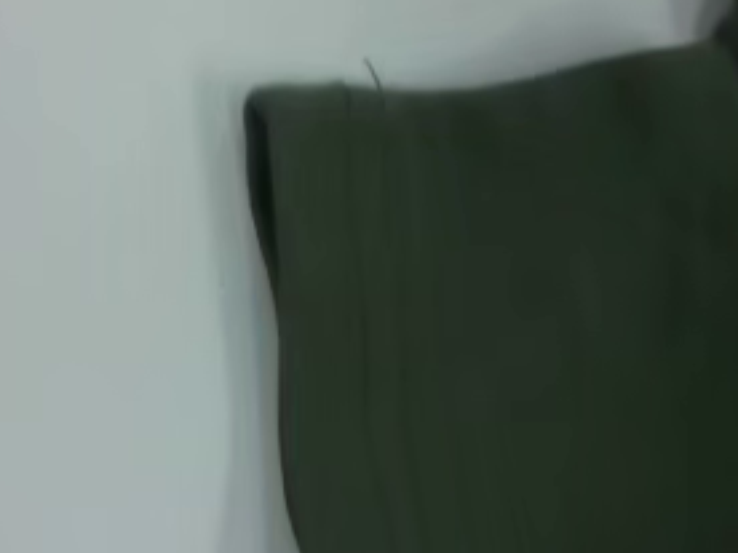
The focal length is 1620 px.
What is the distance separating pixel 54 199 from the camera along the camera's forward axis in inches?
8.49

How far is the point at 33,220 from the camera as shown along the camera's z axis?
21.3 centimetres

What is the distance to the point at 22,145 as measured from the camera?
216 millimetres

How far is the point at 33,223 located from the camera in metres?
0.21
